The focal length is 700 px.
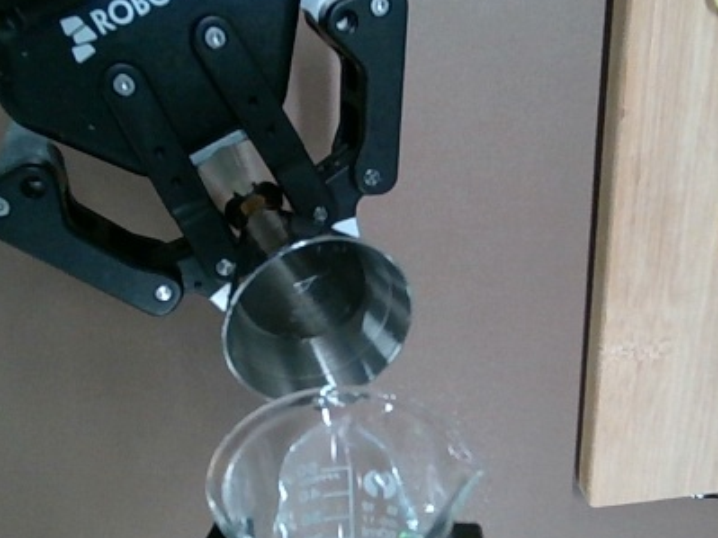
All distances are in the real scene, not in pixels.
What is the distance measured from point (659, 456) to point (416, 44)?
0.234 meters

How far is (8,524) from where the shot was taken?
1.129ft

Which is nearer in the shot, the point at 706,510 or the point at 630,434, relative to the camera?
the point at 630,434

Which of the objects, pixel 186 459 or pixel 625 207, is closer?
pixel 625 207

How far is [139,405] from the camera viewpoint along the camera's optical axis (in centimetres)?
32.7

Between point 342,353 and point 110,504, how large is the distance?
221 mm

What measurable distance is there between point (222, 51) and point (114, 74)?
0.081 ft

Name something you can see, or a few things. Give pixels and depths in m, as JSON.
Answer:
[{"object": "small steel conical cup", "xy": [315, 312], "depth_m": 0.177}]

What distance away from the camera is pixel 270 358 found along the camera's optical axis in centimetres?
17.9

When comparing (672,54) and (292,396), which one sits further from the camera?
(672,54)

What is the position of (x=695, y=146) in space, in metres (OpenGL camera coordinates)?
(0.140, 0.051, -0.284)

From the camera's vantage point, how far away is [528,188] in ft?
0.996

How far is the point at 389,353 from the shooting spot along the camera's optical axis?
186 mm

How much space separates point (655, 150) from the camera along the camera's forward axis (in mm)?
284

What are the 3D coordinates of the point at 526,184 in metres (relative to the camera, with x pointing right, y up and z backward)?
(0.073, 0.037, -0.303)

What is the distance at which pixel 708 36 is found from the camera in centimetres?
26.9

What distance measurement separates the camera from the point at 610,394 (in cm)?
32.6

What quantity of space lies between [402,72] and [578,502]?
0.914 ft
